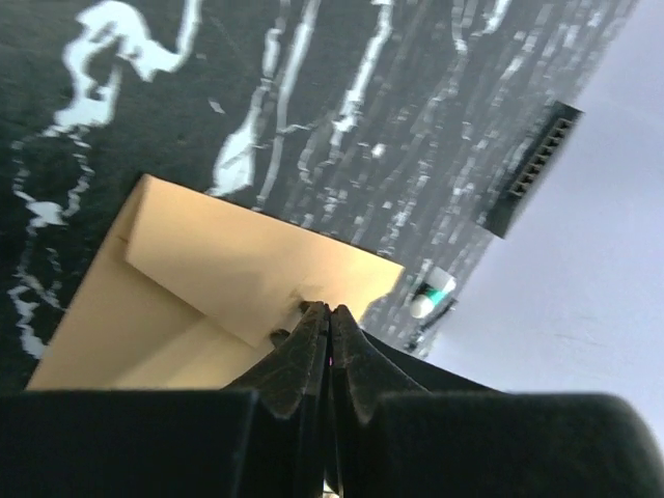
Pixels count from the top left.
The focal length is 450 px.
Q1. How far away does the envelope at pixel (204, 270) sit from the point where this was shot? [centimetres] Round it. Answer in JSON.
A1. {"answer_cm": 12}

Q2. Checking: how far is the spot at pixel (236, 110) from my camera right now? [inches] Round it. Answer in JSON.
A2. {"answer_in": 4}

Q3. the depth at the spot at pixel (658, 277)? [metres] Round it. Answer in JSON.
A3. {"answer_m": 0.68}

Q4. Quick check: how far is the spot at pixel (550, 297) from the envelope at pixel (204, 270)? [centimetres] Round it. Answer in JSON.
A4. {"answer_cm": 77}

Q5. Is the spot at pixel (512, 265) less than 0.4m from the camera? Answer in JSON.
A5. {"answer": false}

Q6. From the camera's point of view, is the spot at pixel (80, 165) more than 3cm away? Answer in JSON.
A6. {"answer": true}

